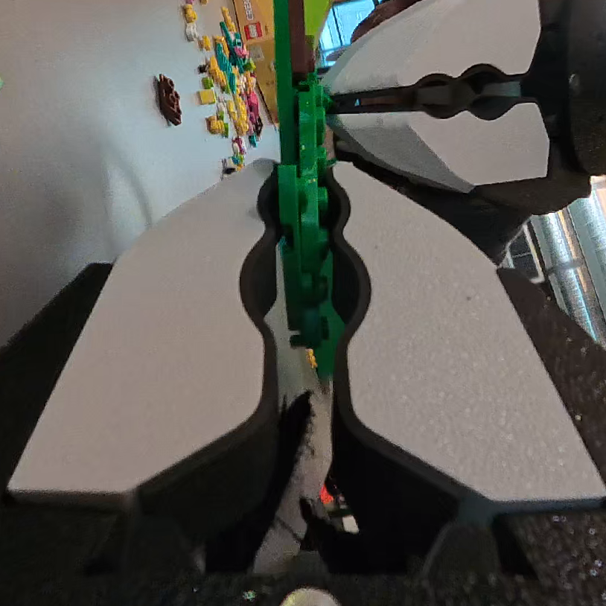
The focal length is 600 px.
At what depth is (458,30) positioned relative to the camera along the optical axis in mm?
169

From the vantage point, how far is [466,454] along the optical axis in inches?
2.80

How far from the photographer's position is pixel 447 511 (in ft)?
0.23

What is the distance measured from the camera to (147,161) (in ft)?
0.67

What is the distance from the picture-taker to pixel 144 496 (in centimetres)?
6.7

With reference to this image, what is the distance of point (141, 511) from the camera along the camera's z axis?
0.07 m

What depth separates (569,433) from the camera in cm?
7.3

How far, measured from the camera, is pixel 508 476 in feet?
0.23
